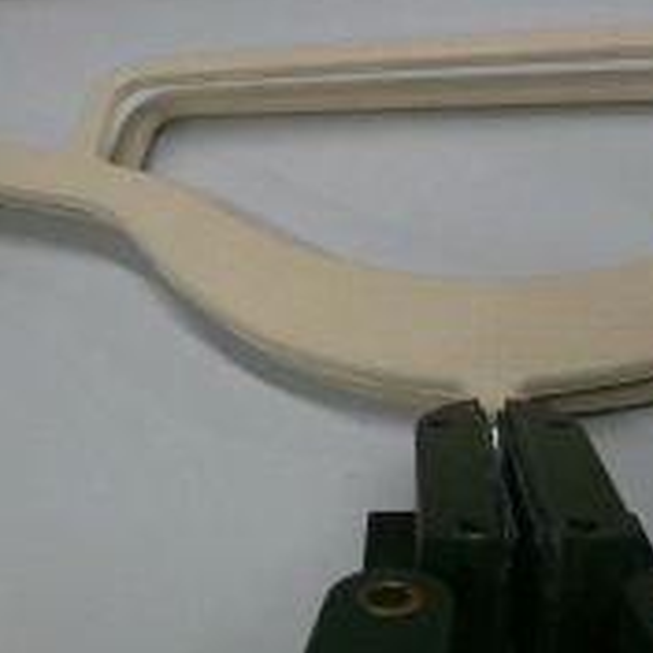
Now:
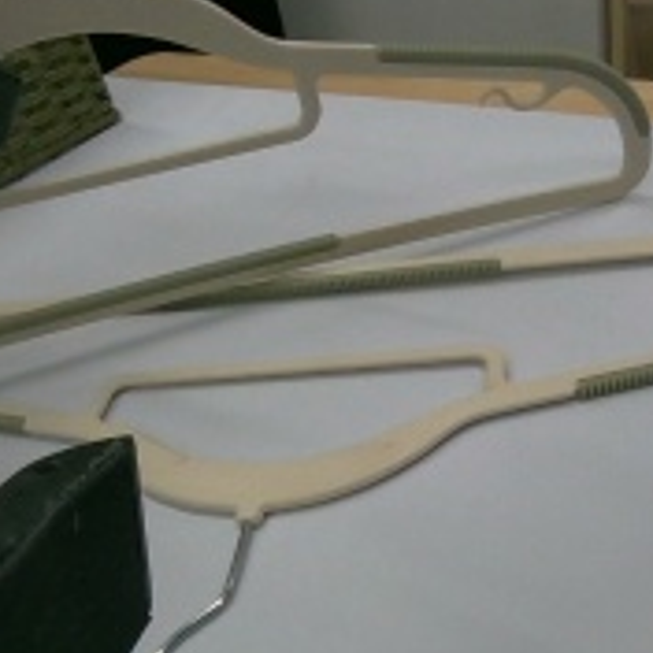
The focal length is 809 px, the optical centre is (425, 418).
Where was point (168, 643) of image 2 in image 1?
out of view
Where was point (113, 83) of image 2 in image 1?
out of view
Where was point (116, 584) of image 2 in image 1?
on the gripper
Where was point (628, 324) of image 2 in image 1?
out of view
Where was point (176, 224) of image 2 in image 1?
out of view
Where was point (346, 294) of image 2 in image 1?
out of view
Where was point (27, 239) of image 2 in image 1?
out of view
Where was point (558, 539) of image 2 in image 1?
out of view
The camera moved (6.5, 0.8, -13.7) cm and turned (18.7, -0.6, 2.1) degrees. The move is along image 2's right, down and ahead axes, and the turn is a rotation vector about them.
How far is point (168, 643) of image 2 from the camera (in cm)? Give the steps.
Match in image 1: out of view, so can't triangulate
Estimated depth: about 21.9 cm
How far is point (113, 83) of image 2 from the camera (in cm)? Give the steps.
Match in image 1: out of view, so can't triangulate
Estimated depth: about 59.1 cm
